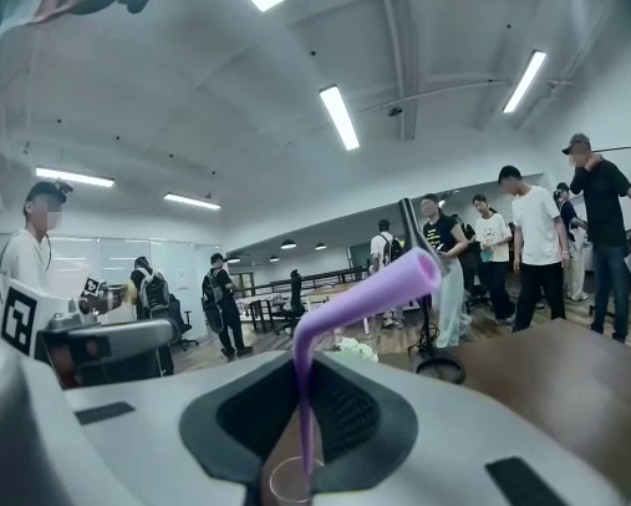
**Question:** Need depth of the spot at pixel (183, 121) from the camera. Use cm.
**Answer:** About 228 centimeters.

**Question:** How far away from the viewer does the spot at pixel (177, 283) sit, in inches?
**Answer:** About 146 inches.

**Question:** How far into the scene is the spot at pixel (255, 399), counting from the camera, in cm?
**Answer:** About 6 centimeters.

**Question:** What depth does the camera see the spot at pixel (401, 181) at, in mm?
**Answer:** About 3473 millimeters.

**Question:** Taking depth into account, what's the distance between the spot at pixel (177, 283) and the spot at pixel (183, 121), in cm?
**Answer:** About 333 centimeters.

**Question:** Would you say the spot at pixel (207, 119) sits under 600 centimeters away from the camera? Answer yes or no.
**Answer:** Yes.

